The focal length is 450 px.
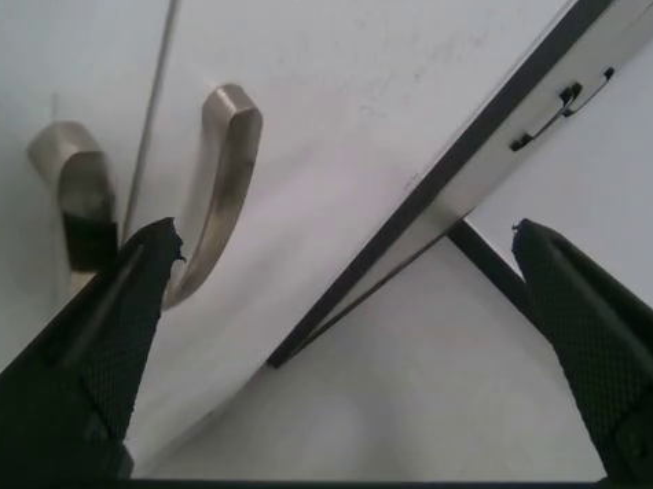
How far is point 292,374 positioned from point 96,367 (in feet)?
2.518

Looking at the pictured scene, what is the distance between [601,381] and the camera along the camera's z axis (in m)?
0.091

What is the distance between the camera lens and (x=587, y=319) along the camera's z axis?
0.096 meters

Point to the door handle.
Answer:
(217, 190)

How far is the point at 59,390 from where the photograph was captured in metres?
0.071

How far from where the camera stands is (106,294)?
0.091 m

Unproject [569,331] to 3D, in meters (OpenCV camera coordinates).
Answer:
(0.055, 0.020, 0.102)

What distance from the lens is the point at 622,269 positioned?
102.9 cm

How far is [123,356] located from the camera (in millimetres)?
92

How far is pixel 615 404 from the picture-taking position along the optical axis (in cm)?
8.7

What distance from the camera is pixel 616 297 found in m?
0.095

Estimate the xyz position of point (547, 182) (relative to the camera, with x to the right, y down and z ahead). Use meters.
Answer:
(0.517, -0.146, 1.056)
